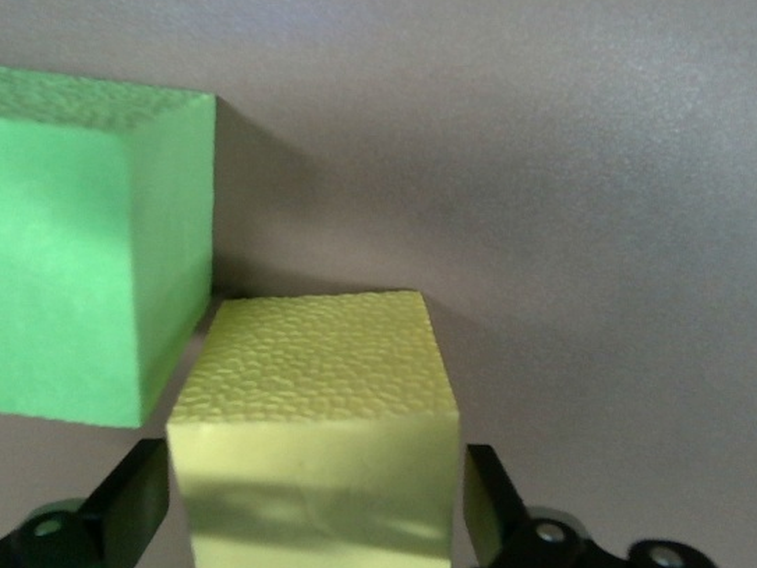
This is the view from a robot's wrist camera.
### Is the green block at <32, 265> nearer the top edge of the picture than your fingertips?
Yes.

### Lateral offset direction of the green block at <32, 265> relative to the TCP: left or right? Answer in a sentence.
With respect to the fingers, the green block at <32, 265> is located on the left.

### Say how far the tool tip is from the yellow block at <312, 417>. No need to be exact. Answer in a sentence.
The gap between the jaw tips and the yellow block at <312, 417> is about 6 centimeters.

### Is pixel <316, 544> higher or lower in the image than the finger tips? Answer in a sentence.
Pixel <316, 544> is lower in the image.

